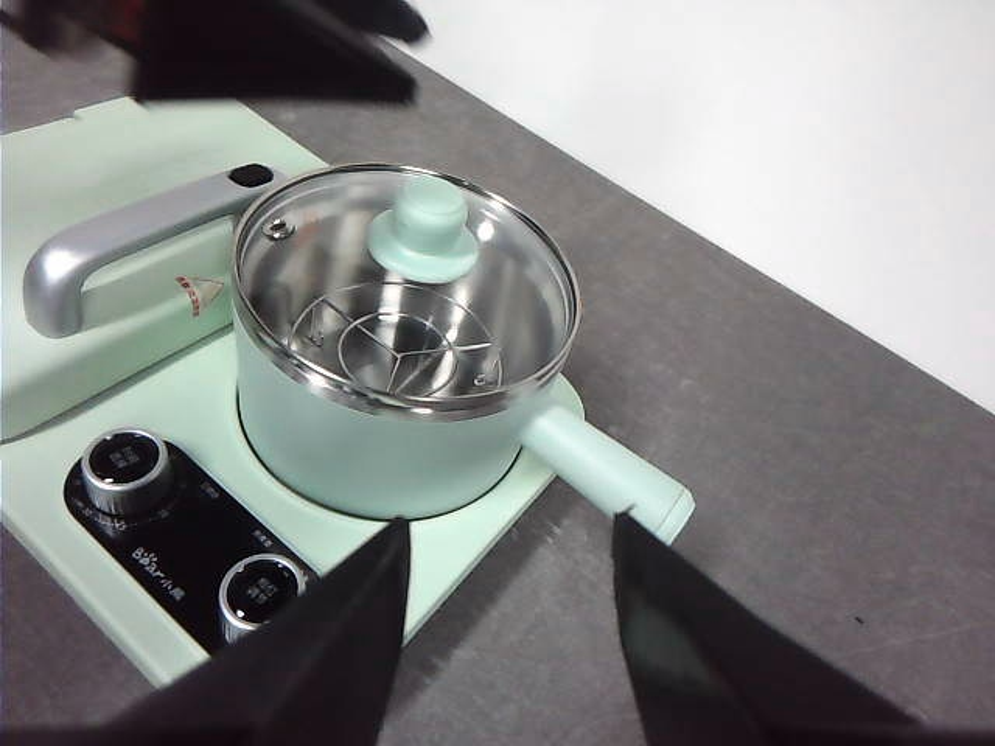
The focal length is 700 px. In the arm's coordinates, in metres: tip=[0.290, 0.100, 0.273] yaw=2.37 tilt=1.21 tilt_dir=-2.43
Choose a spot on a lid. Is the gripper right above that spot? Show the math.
Lid: pixel (460, 268)
Going straight down, the gripper lands: below the picture
Offset right in the picture ≈ -0.007 m
Offset up in the picture ≈ 0.181 m
Picture right, in the arm's axes = (cos(yaw), sin(yaw)) = (cos(2.37), sin(2.37)) = (-0.717, 0.697)
Picture up, in the arm's axes = (-sin(yaw), cos(yaw)) = (-0.697, -0.717)
Move = offset right × picture right + offset up × picture up = -0.007 × (-0.717, 0.697) + 0.181 × (-0.697, -0.717) = (-0.121, -0.135) m
New position = tip + move = (0.290, 0.100) + (-0.121, -0.135) = (0.169, -0.035) m
Distance to move = √((-0.121)² + (-0.135)²) = 0.181 m
Lined up (within 0.02 m)? 0.181 ≥ 0.02, so no
